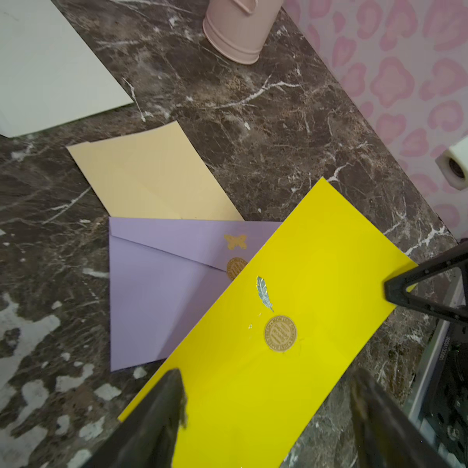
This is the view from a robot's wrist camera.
### From fingertips to the lilac envelope @ <171, 257>, what's the distance?
16.1cm

### Forward gap along the tool axis between gripper tips and the silver feather sticker @ <259, 280>?
10.4cm

### Is the round gold seal @ <280, 332> on the gripper's right or left side?
right

### How far away along the pointing direction is the round gold seal @ <280, 332> from the gripper fingertips?
8.6cm

### How far forward is the yellow envelope @ <265, 356>, measured from the fingertips along where the gripper points?
7.6cm

### What lateral offset separates the silver feather sticker @ <259, 280> from the gripper's fingertips?
0.5cm left

